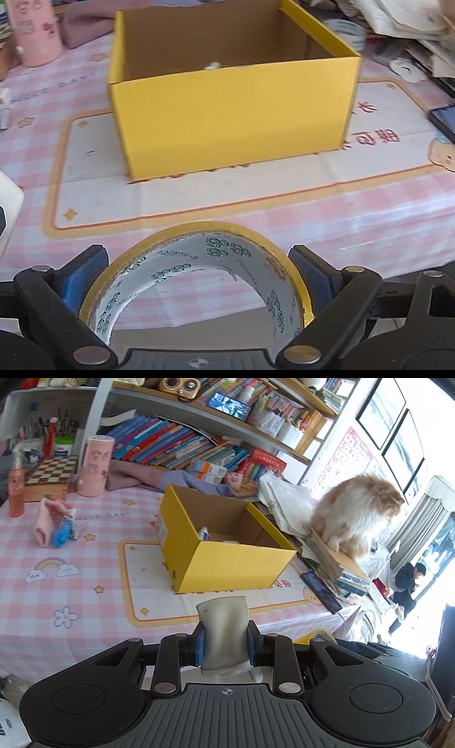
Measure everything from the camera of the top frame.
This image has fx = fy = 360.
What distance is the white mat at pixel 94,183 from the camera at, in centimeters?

36.5cm

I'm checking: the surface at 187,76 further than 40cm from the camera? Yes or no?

no

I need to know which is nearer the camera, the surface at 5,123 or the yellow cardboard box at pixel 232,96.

the yellow cardboard box at pixel 232,96

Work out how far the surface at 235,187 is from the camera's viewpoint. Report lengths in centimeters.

36.3cm

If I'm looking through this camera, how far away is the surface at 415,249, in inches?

16.1in

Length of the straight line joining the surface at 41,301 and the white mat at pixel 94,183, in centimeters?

31.3cm

